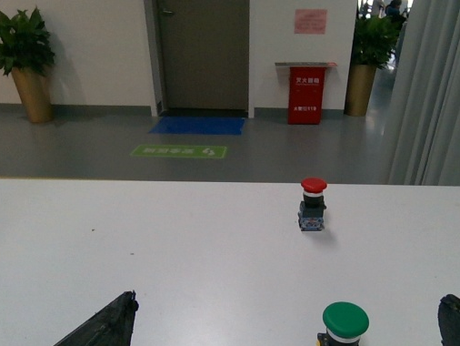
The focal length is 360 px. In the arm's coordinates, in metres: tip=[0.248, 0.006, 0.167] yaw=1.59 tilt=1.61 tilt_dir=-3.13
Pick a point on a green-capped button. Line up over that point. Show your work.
Green-capped button: pixel (345, 341)
Going straight down, the gripper lands: below the picture
Error right in the picture ≈ 0.064 m
Error up in the picture ≈ 0.135 m
Picture right, in the arm's axes = (cos(yaw), sin(yaw)) = (cos(1.59), sin(1.59)) = (-0.019, 1.000)
Picture up, in the arm's axes = (-sin(yaw), cos(yaw)) = (-1.000, -0.019)
Move = error right × picture right + error up × picture up = 0.064 × (-0.019, 1.000) + 0.135 × (-1.000, -0.019) = (-0.136, 0.061) m
Goal = tip + move = (0.248, 0.006) + (-0.136, 0.061) = (0.112, 0.067) m
Distance to move = √((-0.136)² + 0.061²) = 0.149 m
Lined up before the move (within 0.02 m)? 0.149 ≥ 0.02, so no
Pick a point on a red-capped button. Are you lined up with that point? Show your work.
Red-capped button: pixel (314, 202)
Going straight down, the gripper lands: below the picture
Error right in the picture ≈ 0.080 m
Error up in the picture ≈ 0.404 m
Picture right, in the arm's axes = (cos(yaw), sin(yaw)) = (cos(1.59), sin(1.59)) = (-0.019, 1.000)
Picture up, in the arm's axes = (-sin(yaw), cos(yaw)) = (-1.000, -0.019)
Move = error right × picture right + error up × picture up = 0.080 × (-0.019, 1.000) + 0.404 × (-1.000, -0.019) = (-0.406, 0.072) m
Goal = tip + move = (0.248, 0.006) + (-0.406, 0.072) = (-0.158, 0.078) m
Distance to move = √((-0.406)² + 0.072²) = 0.412 m
Lined up (within 0.02 m)? 0.412 ≥ 0.02, so no
